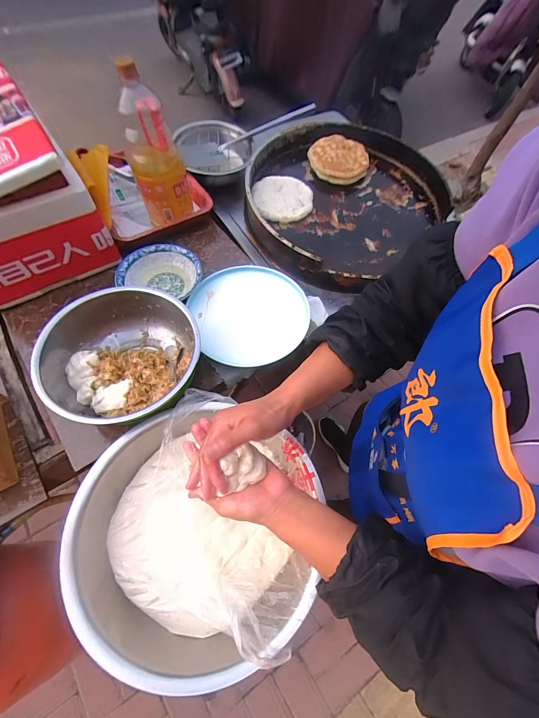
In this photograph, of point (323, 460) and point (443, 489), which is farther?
point (323, 460)

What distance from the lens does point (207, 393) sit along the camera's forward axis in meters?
0.53

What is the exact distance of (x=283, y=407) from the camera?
1.114 feet

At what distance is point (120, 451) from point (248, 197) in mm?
651

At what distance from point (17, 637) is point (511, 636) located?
866 mm

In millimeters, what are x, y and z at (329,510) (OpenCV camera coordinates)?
(69, 173, 328)

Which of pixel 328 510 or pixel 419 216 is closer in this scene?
pixel 328 510

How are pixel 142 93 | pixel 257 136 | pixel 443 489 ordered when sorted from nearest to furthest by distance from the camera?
pixel 443 489, pixel 142 93, pixel 257 136

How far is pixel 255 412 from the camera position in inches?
12.65

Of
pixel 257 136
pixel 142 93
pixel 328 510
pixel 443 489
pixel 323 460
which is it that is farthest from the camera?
pixel 323 460

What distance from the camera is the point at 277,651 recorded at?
13.99 inches

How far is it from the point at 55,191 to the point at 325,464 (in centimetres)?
115.2

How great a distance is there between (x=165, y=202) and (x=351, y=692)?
1.51 m

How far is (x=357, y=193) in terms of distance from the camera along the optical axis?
920 mm

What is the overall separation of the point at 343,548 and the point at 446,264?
0.990 feet

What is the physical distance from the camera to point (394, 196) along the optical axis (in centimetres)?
91.3

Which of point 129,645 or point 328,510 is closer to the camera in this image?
point 328,510

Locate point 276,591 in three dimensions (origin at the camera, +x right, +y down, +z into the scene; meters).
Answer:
(0.012, 0.335, 0.410)

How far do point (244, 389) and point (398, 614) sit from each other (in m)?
0.45

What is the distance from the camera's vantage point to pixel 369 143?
97.5 cm

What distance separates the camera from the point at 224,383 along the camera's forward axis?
2.006 ft

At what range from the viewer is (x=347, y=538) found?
29.6cm

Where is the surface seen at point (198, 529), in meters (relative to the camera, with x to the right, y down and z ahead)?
(-0.114, 0.283, 0.486)
